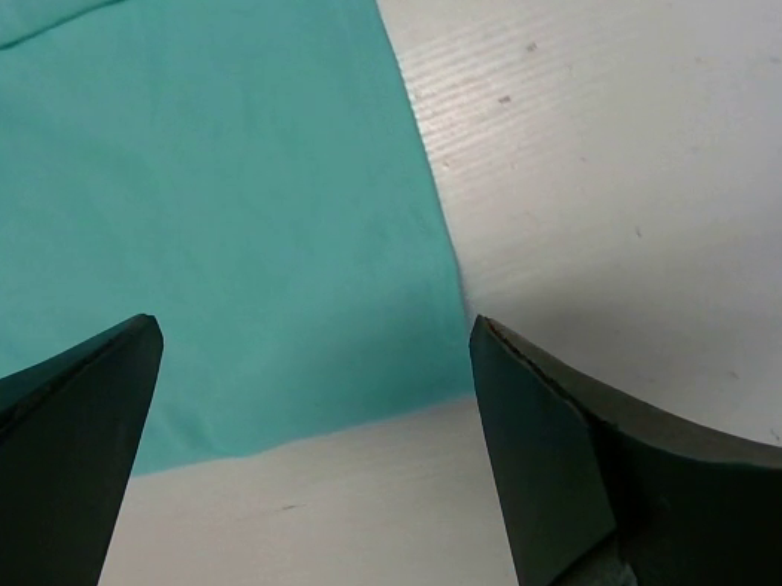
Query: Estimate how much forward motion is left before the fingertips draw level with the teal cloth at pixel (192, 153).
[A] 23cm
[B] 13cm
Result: B
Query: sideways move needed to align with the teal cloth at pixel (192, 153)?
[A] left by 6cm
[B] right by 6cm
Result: A
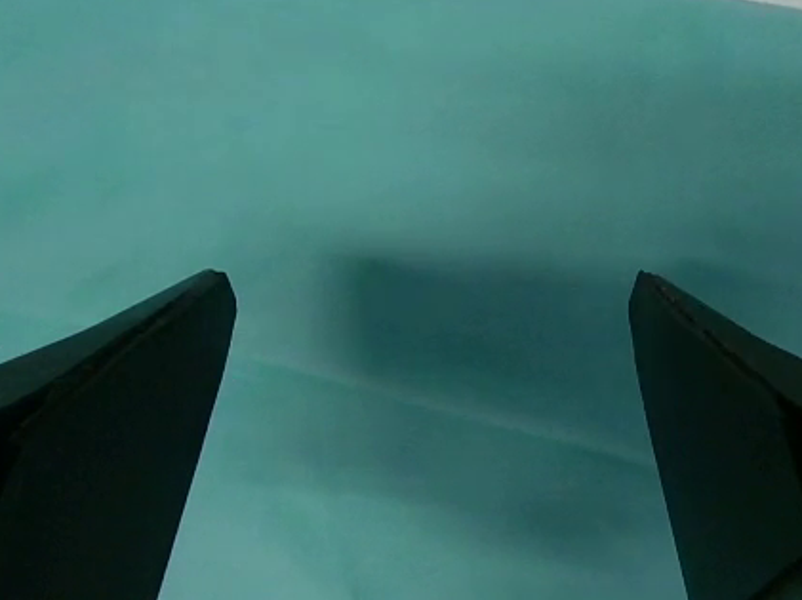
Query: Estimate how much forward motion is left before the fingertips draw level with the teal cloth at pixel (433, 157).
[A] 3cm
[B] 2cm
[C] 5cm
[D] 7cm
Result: C
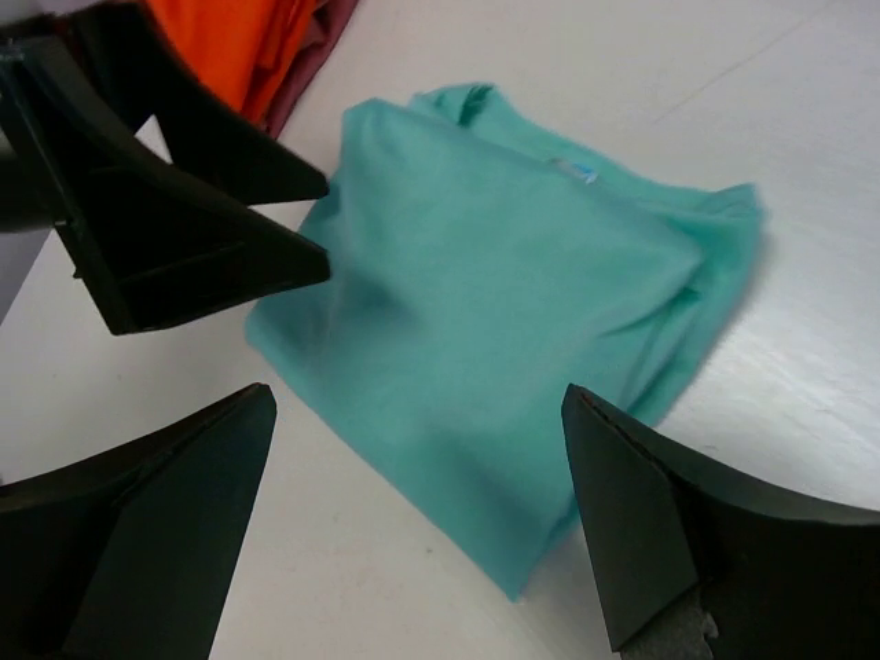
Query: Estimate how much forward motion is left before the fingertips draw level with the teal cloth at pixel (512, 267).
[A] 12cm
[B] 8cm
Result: A
